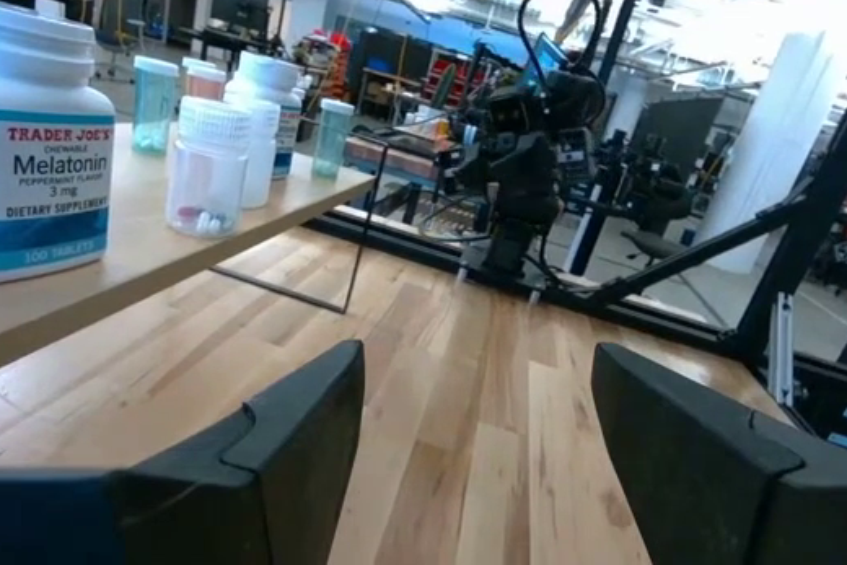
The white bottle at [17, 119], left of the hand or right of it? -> Left.
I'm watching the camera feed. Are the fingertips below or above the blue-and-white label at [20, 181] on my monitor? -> Below.
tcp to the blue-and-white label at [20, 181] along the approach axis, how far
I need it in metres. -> 0.064 m.
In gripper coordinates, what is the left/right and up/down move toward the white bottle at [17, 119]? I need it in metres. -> 0.136 m to the left, then 0.046 m up.
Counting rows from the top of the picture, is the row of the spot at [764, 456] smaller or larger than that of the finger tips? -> Larger.
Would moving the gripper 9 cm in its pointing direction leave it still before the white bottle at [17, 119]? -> No.
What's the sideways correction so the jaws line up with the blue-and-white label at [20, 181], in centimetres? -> 14.0 cm to the left.
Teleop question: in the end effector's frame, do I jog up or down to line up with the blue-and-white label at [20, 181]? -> Up.
